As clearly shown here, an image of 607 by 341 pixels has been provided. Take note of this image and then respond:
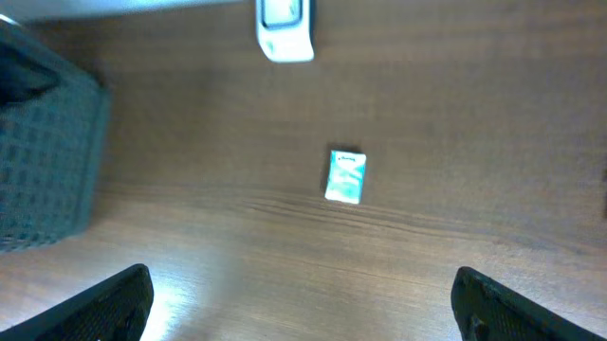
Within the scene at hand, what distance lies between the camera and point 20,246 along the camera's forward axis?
529mm

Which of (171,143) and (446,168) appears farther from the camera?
(171,143)

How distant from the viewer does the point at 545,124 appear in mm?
429

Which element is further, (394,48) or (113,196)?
(113,196)

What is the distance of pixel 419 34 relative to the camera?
501 mm

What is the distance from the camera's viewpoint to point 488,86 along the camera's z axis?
45.8 cm

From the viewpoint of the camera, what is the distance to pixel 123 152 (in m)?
0.638

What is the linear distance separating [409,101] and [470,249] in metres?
0.238

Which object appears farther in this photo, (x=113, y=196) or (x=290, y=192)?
(x=113, y=196)

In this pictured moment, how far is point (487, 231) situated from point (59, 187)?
2.378ft

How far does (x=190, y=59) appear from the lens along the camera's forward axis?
2.061 ft

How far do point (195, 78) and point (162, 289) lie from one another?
41.0 cm

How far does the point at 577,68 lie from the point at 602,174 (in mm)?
152

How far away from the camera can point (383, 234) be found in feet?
1.528

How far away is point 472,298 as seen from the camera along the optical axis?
84 mm

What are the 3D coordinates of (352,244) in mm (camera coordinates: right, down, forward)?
(80, 117, 477)

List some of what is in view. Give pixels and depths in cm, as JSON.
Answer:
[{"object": "white scanner", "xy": [283, 29], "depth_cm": 50.2}, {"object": "table", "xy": [493, 114], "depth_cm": 45.0}, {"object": "small green box", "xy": [346, 177], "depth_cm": 46.8}]

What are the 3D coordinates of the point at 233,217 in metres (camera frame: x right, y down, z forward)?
(-0.118, 0.085, 0.542)
